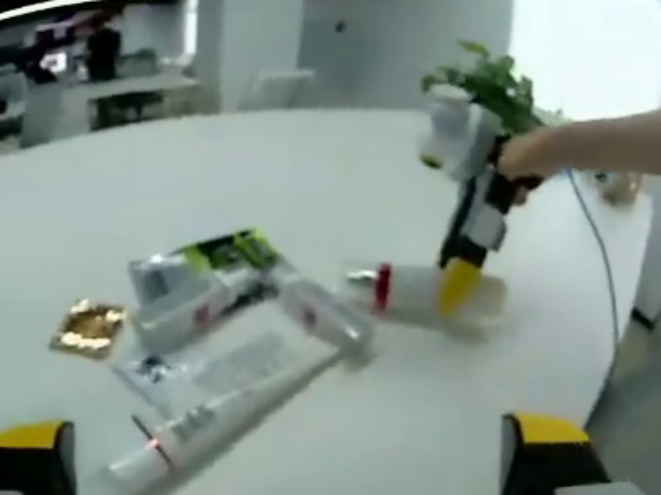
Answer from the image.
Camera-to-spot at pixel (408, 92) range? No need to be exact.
2812 mm.
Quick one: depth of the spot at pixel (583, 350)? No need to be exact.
314 mm.
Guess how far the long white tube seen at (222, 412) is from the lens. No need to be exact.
196 mm.
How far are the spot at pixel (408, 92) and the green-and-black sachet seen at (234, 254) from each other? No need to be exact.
2880 mm.
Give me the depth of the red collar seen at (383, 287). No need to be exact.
334 mm.
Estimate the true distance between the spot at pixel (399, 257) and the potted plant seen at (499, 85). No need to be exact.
763 mm.
